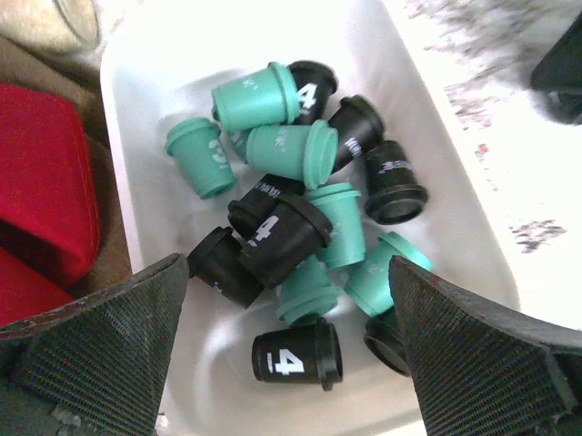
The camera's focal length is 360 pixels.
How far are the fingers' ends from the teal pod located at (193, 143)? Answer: 9.8 cm.
